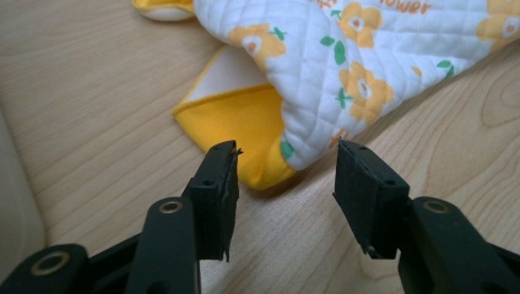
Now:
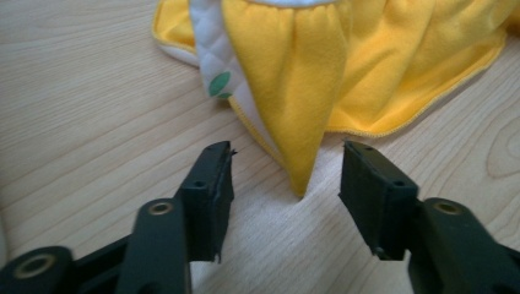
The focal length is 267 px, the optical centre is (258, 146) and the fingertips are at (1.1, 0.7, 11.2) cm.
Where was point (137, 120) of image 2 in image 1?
[146, 108]
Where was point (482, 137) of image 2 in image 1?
[476, 91]
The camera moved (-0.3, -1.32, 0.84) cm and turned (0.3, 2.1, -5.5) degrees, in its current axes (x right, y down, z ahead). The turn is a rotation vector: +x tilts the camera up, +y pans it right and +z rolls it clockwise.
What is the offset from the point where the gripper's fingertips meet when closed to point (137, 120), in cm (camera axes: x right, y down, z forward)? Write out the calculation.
Match in image 1: (146, 108)
Lens distortion: small
Corrected for the turn = (146, 108) rotated by (-0.3, -2.1, 5.5) degrees = (139, 98)
Disparity in y = 98 − 120 = -22 px
Pixels from centre = 98 − 146 = -48 px
Depth = (focal length × move down − pixels from centre × move ahead) / disparity = (267 × (-1.32) − (-48) × 0.84) / (-22) = (-352.44 − (-40.32)) / (-22) = -312.12 / (-22) = 14.2 cm
Right of the camera = (x − centre x) × depth / focal length = (137 − 258) × 14.2 / 267 = -6.4 cm
Down from the camera = (y − centre y) × depth / focal length = (120 − 146) × 14.2 / 267 = -1.4 cm
From the fingertips = (right, down, depth) − fingertips = (-6.4, -1.4, 14.2) − (1.1, 0.7, 11.2) = (-7.5, -2.1, 3.0) cm
Between the fingers? no
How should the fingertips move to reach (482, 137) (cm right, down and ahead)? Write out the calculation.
Match in image 1: (476, 91)
Lens distortion: small
Corrected for the turn = (476, 91) rotated by (-0.3, -2.1, 5.5) degrees = (464, 114)
Disparity in y = 114 − 137 = -23 px
Pixels from centre = 114 − 146 = -32 px
Depth = (focal length × move down − pixels from centre × move ahead) / disparity = (267 × (-1.32) − (-32) × 0.84) / (-23) = (-352.44 − (-26.88)) / (-23) = -325.56 / (-23) = 14.2 cm
Right of the camera ≈ 12.1 cm
Down from the camera ≈ -0.5 cm
From the fingertips = (right, down, depth) − fingertips = (12.1, -0.5, 14.2) − (1.1, 0.7, 11.2) = (11.0, -1.2, 3.0) cm
Between the fingers? no
